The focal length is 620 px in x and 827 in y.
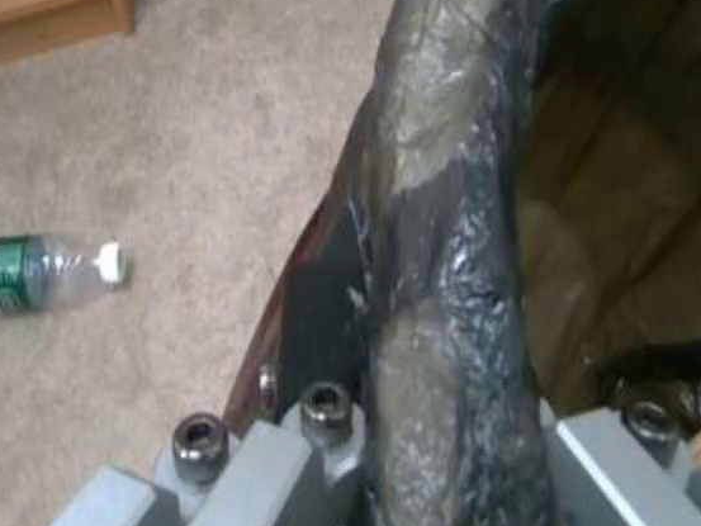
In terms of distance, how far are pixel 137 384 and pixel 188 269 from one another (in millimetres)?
110

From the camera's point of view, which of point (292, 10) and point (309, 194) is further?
point (292, 10)

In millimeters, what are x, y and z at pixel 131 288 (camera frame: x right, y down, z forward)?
(-227, 20, 628)

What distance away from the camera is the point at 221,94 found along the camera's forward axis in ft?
2.557

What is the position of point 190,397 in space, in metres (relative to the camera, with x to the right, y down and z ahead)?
(-0.144, 0.092, 0.554)

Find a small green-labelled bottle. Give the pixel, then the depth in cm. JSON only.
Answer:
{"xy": [32, 271], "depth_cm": 60.1}

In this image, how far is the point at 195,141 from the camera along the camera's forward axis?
737 mm

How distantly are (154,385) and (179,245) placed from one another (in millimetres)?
134

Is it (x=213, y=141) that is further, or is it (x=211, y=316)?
(x=213, y=141)

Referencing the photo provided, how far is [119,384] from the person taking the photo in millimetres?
570

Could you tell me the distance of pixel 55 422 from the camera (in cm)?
55.6

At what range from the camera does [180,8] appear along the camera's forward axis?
886 mm

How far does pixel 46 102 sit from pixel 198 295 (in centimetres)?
37.1

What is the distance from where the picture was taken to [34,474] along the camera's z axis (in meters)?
0.530

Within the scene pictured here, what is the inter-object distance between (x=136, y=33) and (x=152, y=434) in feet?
1.659

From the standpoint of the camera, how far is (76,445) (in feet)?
1.774

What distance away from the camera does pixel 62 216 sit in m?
0.694
